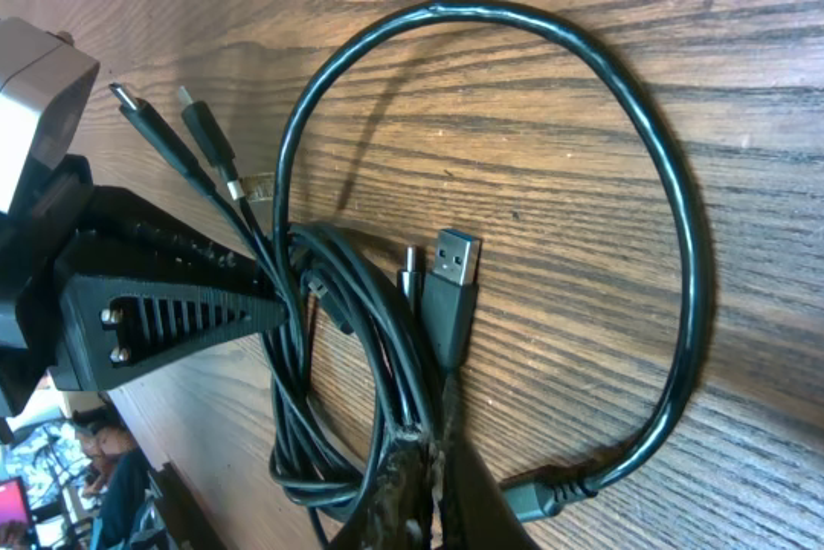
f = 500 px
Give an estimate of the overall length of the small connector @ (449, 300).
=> ~39 mm
